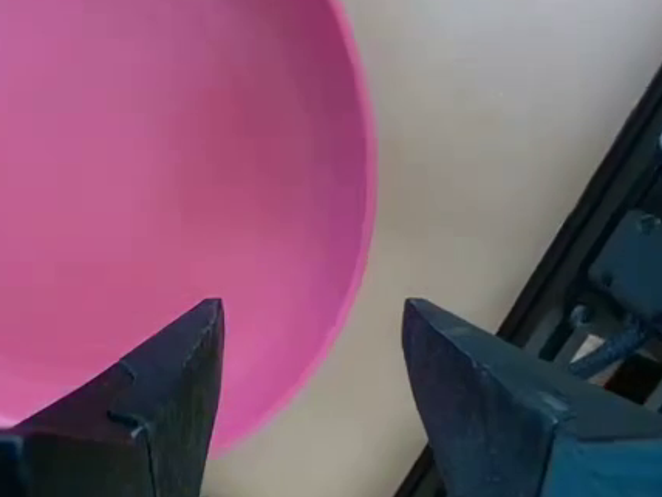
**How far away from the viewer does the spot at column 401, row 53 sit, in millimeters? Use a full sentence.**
The spot at column 401, row 53 has a depth from the camera of 205 mm.

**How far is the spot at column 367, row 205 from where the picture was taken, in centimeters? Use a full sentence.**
From the lens, the spot at column 367, row 205 is about 19.4 cm away.

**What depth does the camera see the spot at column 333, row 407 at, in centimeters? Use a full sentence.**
Relative to the camera, the spot at column 333, row 407 sits at a depth of 26.1 cm.

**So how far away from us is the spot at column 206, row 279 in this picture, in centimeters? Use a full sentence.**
From the lens, the spot at column 206, row 279 is about 22.4 cm away.

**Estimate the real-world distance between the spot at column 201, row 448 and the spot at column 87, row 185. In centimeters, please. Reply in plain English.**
Straight-line distance, the spot at column 201, row 448 to the spot at column 87, row 185: 16.2 cm.

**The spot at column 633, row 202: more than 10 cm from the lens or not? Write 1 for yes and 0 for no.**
1

